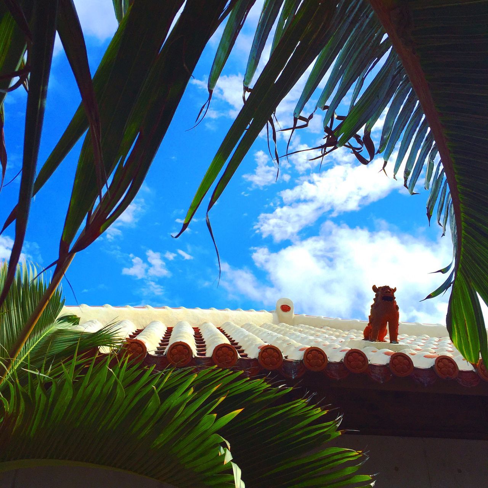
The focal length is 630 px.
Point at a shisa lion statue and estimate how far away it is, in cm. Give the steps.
Location: (383, 315)
Edges: (380, 341), (386, 286)
Span in the image = sqrt((386 - 380)^2 + (341 - 286)^2) = 55 px
Physical span: about 40.0 cm
Depth = focal length * physical span / span in the image = 630 * 40.0 / 55 = 458.2 cm
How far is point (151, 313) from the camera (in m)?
5.779
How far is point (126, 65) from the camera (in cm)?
191.7
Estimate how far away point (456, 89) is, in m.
2.219
